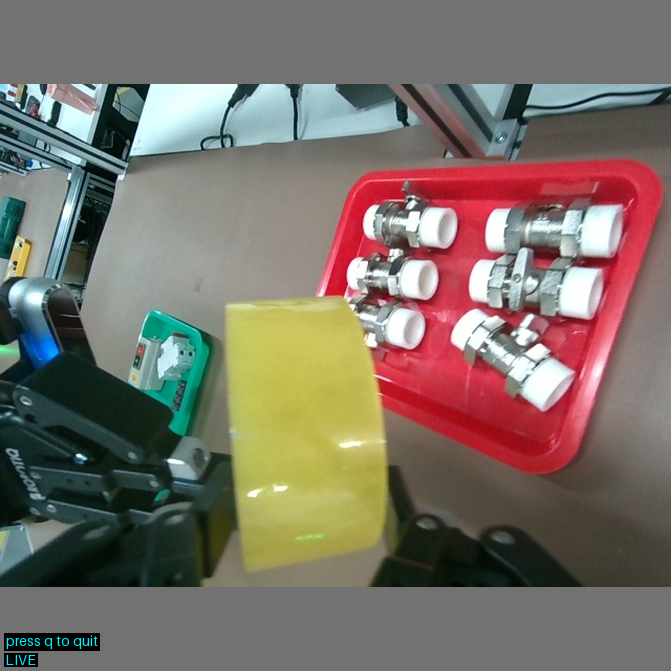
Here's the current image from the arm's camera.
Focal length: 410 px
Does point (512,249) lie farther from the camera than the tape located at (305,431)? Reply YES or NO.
YES

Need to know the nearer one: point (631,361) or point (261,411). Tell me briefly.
Point (261,411) is closer.

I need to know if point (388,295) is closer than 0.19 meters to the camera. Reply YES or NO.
NO

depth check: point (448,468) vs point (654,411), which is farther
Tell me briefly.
Point (448,468).

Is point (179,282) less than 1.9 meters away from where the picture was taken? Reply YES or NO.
YES

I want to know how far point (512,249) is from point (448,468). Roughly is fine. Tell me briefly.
I get 0.22 meters.

